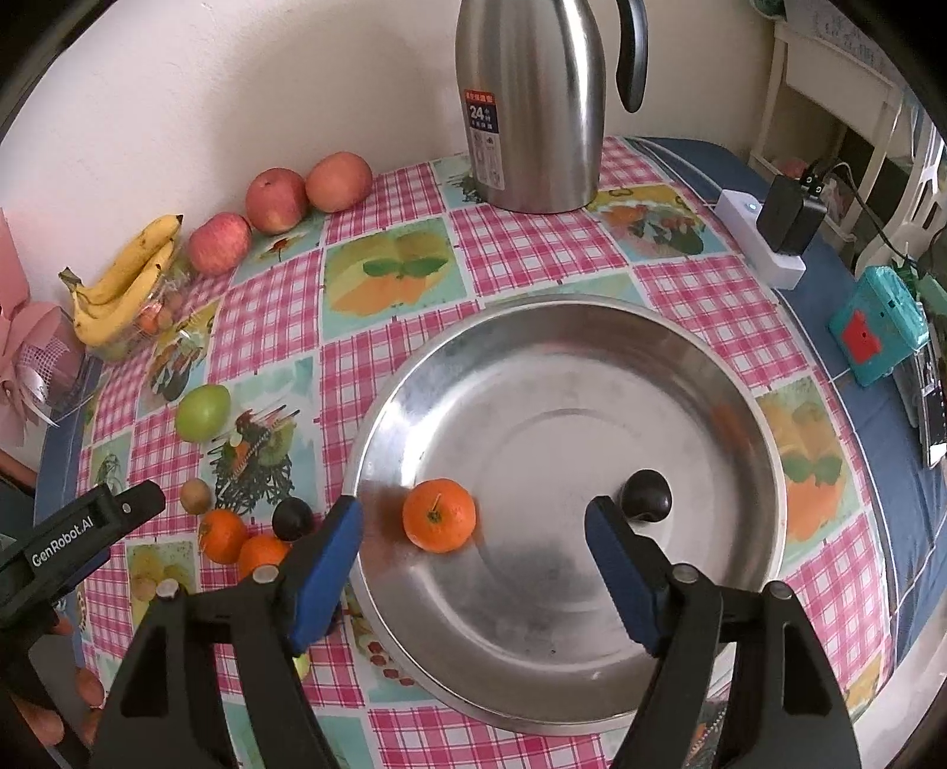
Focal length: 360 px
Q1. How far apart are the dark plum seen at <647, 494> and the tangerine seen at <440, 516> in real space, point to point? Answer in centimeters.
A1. 10.4 centimeters

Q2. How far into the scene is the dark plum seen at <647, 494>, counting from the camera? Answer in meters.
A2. 0.165 meters

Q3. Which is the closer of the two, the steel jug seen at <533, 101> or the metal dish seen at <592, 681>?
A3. the metal dish

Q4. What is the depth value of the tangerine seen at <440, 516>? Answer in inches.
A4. 6.6 inches

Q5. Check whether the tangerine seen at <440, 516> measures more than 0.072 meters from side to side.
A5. nope

